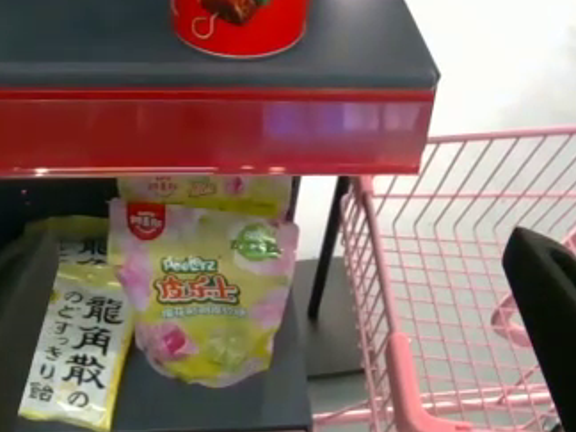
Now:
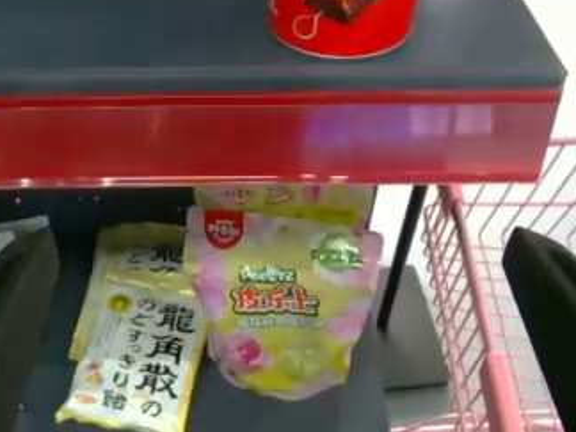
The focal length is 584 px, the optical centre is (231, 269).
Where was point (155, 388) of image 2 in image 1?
[82, 379]
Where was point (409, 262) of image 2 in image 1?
[336, 253]
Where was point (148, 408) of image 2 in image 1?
[75, 398]
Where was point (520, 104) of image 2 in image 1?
[399, 102]
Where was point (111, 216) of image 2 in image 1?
[34, 209]
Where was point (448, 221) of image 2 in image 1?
[360, 212]
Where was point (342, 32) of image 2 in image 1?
[235, 33]
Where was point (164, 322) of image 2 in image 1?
[91, 314]
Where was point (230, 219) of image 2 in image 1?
[152, 211]
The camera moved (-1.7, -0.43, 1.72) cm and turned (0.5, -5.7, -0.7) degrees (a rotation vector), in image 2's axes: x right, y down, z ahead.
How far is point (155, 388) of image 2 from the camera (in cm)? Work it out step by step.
Same point in image 1: (82, 379)
Lens distortion: small
With the camera's turn undone = (82, 379) rotated by (-0.5, 5.7, 0.7) degrees = (141, 381)
Disparity in x = 141 - 155 = -14 px
Pixels from centre = 141 - 231 = -90 px
Depth = (focal length * move right - pixels from centre * move ahead) / disparity = (584 * (-1.7) - (-90) * 1.72) / (-14) = (-992.8 - (-154.8)) / (-14) = -838 / (-14) = 59.9 cm
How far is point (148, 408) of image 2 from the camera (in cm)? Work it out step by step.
Same point in image 1: (75, 398)
Lens distortion: small
With the camera's turn undone = (75, 398) rotated by (-0.5, 5.7, 0.7) degrees = (134, 399)
Disparity in x = 134 - 148 = -14 px
Pixels from centre = 134 - 231 = -97 px
Depth = (focal length * move right - pixels from centre * move ahead) / disparity = (584 * (-1.7) - (-97) * 1.72) / (-14) = (-992.8 - (-166.84)) / (-14) = -825.96 / (-14) = 59.0 cm
